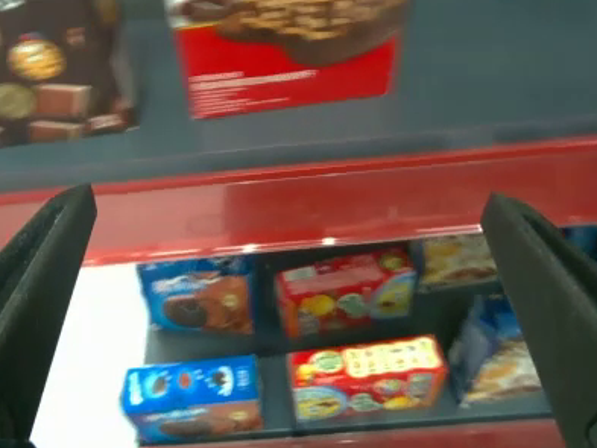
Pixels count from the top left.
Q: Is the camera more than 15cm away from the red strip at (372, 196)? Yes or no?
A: yes
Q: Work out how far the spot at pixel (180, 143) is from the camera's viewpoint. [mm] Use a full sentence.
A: The spot at pixel (180, 143) lies at roughly 235mm from the camera.
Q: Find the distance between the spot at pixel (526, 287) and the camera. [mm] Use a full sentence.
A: Along the camera's viewing axis, the spot at pixel (526, 287) is 110mm out.
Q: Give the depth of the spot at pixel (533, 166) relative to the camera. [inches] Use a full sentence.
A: The spot at pixel (533, 166) lies at roughly 9.5in from the camera.
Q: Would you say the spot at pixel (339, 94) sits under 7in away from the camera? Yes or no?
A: no
